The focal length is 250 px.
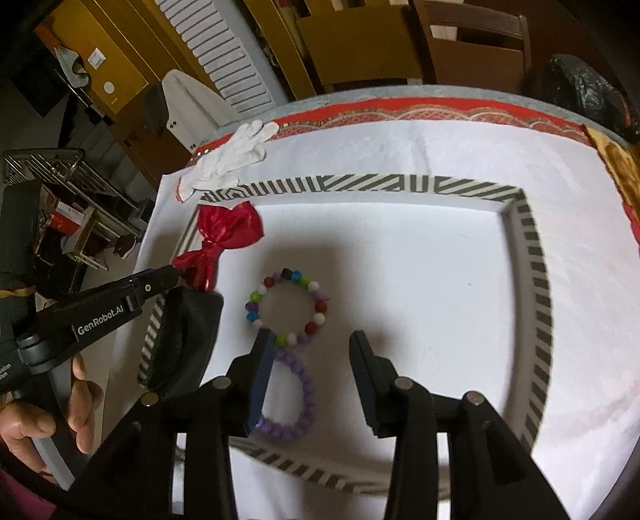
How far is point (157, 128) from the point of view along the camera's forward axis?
26.25 inches

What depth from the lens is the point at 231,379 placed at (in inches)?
3.17

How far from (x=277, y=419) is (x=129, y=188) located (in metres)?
2.440

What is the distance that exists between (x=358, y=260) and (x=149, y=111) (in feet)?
3.057

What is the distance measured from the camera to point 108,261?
6.552 feet

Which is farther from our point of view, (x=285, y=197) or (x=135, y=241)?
(x=135, y=241)

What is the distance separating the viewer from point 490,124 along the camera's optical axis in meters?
0.214

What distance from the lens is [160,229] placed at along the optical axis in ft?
1.125

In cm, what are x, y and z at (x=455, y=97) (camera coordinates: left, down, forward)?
(-22.7, -27.3, 25.3)

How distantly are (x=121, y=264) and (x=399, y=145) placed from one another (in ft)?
8.053

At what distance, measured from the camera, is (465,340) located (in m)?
0.145

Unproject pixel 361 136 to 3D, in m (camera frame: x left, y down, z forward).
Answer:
(-0.065, -0.172, 0.269)

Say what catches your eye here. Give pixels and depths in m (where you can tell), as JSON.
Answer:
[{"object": "purple bead bracelet", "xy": [295, 395]}, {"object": "red satin bow", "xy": [224, 235], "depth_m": 0.239}, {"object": "white glove", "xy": [232, 161], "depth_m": 0.325}, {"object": "multicoloured bead bracelet", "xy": [285, 305]}]

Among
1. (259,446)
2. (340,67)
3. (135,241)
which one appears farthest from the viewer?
(135,241)

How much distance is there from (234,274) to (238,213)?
6.2 cm

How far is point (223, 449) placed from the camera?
50mm

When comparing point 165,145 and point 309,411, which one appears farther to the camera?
point 165,145

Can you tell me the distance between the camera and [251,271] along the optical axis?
0.231 m
